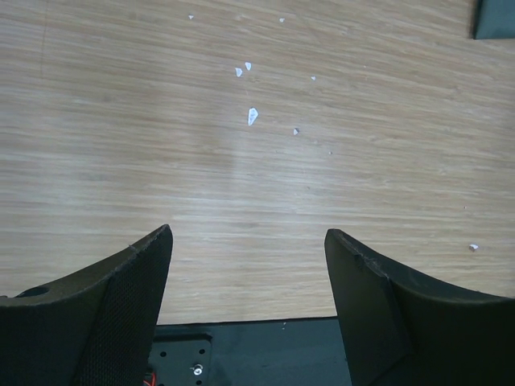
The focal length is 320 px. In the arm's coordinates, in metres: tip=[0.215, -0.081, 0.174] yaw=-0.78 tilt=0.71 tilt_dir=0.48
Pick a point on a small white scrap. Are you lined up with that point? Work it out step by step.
Small white scrap: pixel (253, 112)
Going straight down, the gripper lands at: (210, 179)
Gap right in the picture: about 0.041 m
Gap up in the picture: about 0.062 m
Picture right, in the arm's axes = (cos(yaw), sin(yaw)) = (cos(-0.78), sin(-0.78)) = (0.711, -0.703)
Picture up, in the arm's axes = (-sin(yaw), cos(yaw)) = (0.703, 0.711)
Move = gap right * picture right + gap up * picture up = 0.041 * (0.711, -0.703) + 0.062 * (0.703, 0.711) = (0.073, 0.015) m
Goal = tip + move = (0.215, -0.081) + (0.073, 0.015) = (0.288, -0.066) m
Distance to move = sqrt(0.073^2 + 0.015^2) = 0.075 m
Lined up (within 0.02 m)? 0.075 >= 0.02, so no
